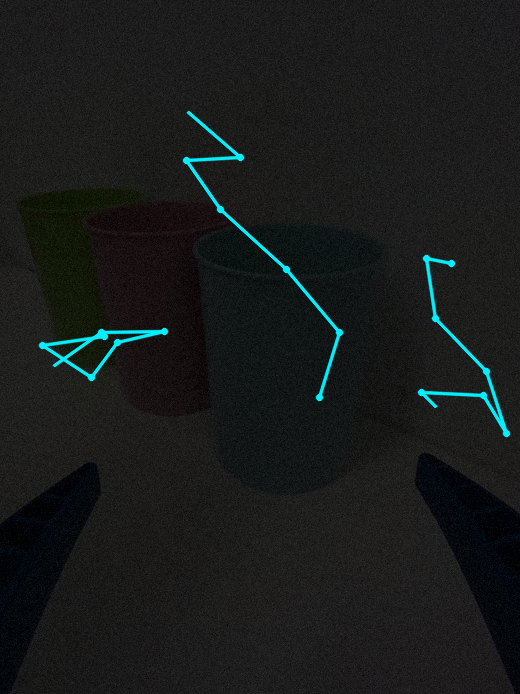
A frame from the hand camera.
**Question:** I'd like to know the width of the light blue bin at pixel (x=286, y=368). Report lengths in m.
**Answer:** ~0.142 m.

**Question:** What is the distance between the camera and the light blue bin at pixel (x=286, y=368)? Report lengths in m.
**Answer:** ~0.344 m.

